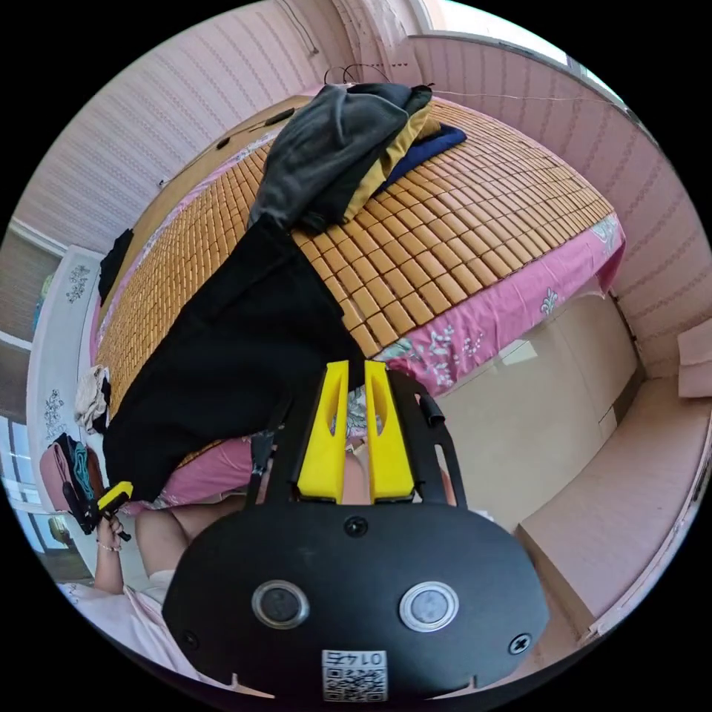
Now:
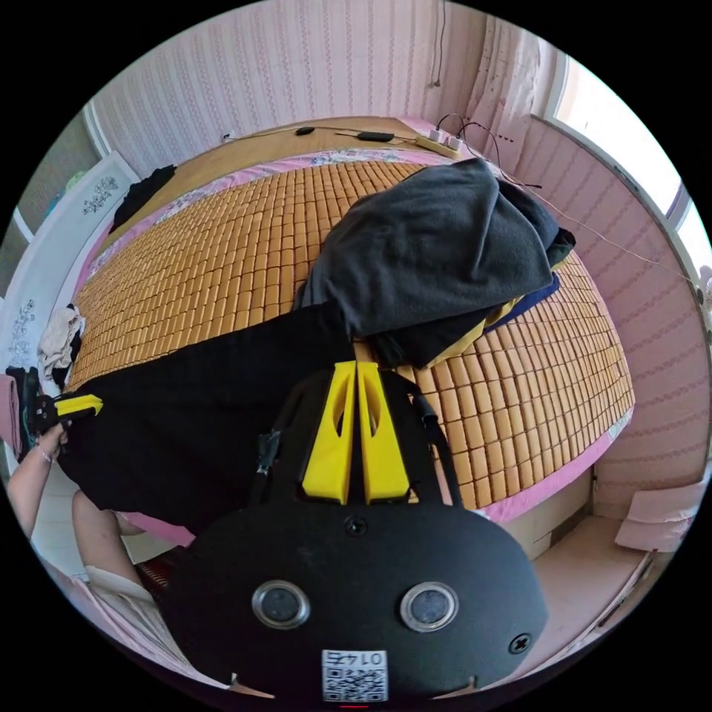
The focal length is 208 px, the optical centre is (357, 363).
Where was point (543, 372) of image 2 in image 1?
[469, 188]
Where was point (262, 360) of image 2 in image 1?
[232, 275]
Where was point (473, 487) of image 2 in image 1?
[435, 285]
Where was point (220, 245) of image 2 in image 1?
[189, 243]
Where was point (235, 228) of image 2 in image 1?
[196, 227]
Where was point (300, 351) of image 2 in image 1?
[254, 254]
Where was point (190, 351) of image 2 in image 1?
[187, 309]
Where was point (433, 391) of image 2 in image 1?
[361, 230]
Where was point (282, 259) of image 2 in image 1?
[233, 221]
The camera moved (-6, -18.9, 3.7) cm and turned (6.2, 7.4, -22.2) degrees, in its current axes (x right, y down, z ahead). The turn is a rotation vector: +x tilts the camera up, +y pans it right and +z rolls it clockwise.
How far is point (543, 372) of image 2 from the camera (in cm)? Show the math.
In image 1: (469, 188)
Lens distortion: too large to triangulate
Depth ≈ 25.6 cm
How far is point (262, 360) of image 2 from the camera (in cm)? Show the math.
In image 1: (232, 275)
Lens distortion: too large to triangulate
Depth ≈ 25.1 cm
